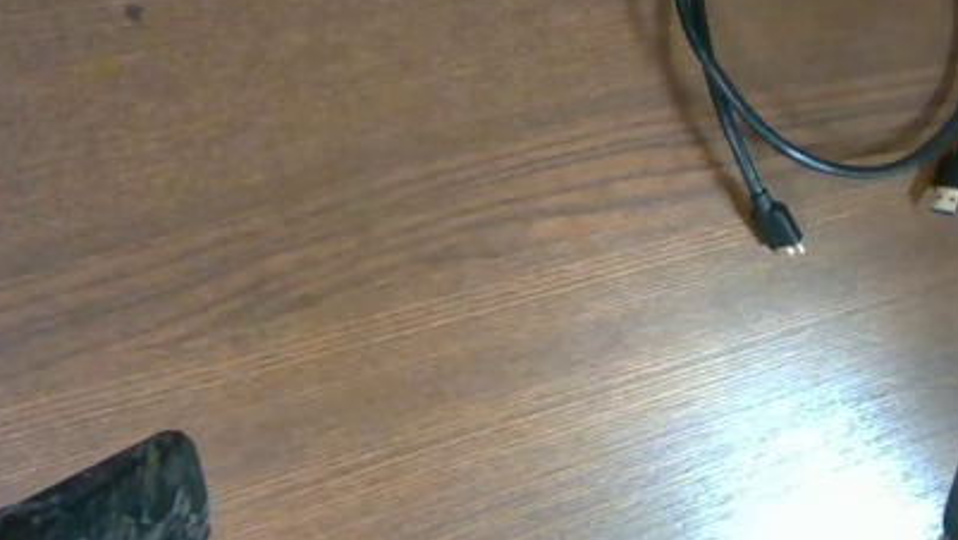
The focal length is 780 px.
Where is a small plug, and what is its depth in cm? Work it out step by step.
Pixel: (777, 230)
Edge pixels: (759, 192), (790, 254)
Size in the image = √((790 − 759)² + (254 − 192)²) = 69 px
Physical size ≈ 3.1 cm
Depth = focal length × physical size ÷ size in the image = 780 × 3.1 ÷ 69 = 35.0 cm
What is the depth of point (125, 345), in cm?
26.0
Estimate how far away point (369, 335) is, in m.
0.29
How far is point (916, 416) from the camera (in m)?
0.36
